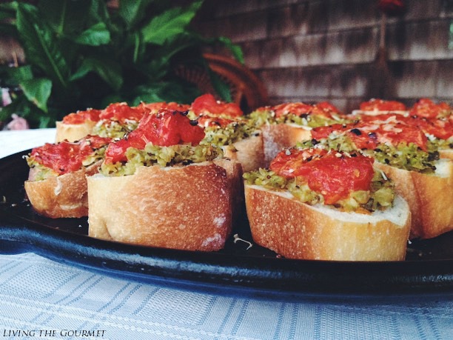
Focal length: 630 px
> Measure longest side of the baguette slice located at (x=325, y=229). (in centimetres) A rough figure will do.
7 centimeters end to end.
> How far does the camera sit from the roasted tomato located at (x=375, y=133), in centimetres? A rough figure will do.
Close to 33 centimeters.
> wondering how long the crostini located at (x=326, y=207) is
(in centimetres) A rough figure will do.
Approximately 7 centimeters.
